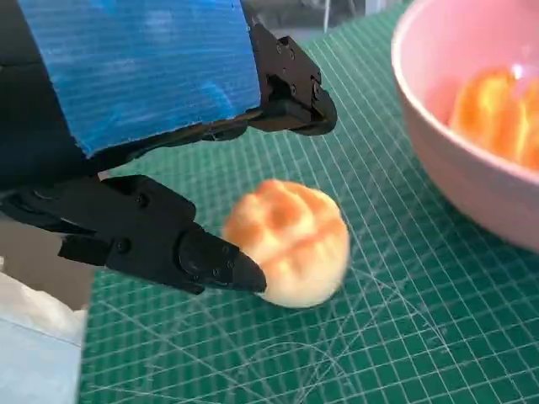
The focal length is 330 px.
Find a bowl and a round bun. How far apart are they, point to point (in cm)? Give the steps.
Bowl: at (446, 39), depth ≈ 19.7 cm
Round bun: at (287, 225), depth ≈ 17.4 cm
Difference in the image plane ≈ 14.7 cm
Depth difference = 19.7 − 17.4 = 2.3 cm
Straight-line distance = √(difference in the image plane² + depth difference²) = √(14.7² + 2.3²) = 14.9 cm
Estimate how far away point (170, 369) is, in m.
0.192
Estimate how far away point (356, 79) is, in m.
0.312
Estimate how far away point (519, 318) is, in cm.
16.6
